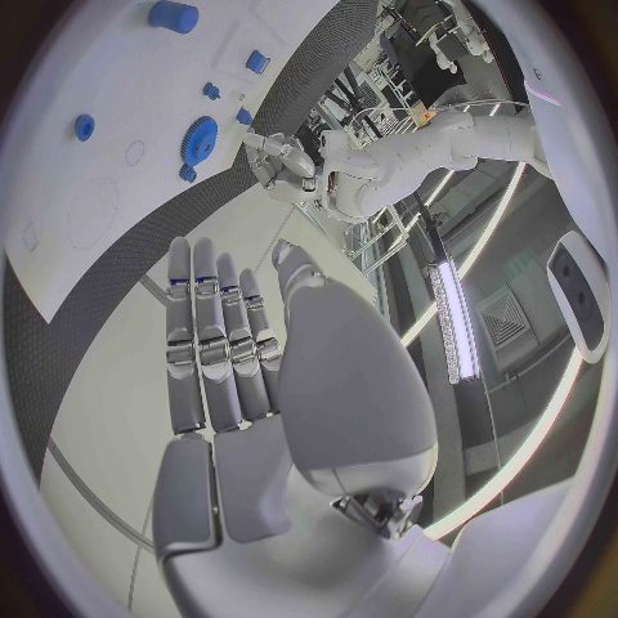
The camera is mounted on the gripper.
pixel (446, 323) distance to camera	52.2 centimetres
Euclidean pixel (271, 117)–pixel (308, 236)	108.4 centimetres
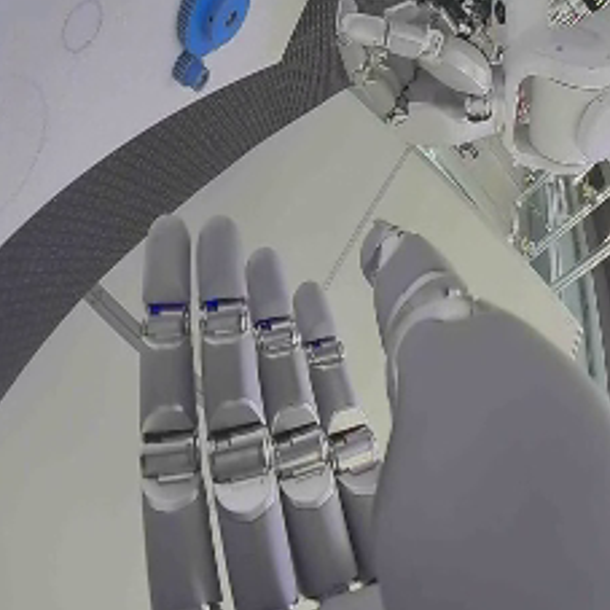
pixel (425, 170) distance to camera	135.2 centimetres
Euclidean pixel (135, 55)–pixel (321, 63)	38.6 centimetres
